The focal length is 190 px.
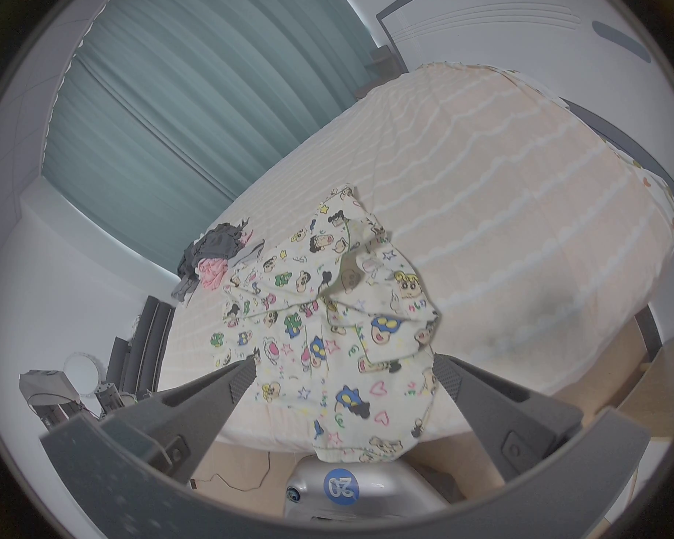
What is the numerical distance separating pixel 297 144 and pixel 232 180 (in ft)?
2.171

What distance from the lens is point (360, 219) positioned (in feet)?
1.217

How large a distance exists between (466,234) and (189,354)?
0.922m

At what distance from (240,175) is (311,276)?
1586mm

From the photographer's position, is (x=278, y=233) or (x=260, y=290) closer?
(x=260, y=290)

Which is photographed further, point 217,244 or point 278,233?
point 217,244

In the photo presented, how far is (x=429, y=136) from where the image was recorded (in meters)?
0.358

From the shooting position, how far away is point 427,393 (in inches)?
7.41

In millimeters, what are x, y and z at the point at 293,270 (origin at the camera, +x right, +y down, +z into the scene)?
(-98, 2, 427)

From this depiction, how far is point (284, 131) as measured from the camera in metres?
1.254

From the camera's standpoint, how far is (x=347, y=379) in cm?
24.7

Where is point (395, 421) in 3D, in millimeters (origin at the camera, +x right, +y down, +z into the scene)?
(73, 192, 195)

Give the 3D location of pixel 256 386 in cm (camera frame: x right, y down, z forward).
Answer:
(-16.1, 23.4, 33.1)

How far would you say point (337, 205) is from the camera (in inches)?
17.27

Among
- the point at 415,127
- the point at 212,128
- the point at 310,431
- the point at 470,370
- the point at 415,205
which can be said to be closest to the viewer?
the point at 470,370

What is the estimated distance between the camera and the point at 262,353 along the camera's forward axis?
0.366 m

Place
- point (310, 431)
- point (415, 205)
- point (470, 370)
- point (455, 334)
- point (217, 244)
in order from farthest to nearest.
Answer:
1. point (217, 244)
2. point (415, 205)
3. point (310, 431)
4. point (455, 334)
5. point (470, 370)

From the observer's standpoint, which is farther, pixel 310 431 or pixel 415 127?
pixel 415 127

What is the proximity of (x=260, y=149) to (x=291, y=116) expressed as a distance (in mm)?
364

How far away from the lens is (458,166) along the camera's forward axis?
288mm

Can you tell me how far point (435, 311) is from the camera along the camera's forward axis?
0.220m

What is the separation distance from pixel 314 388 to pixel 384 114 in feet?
2.651

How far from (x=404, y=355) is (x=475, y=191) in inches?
10.88
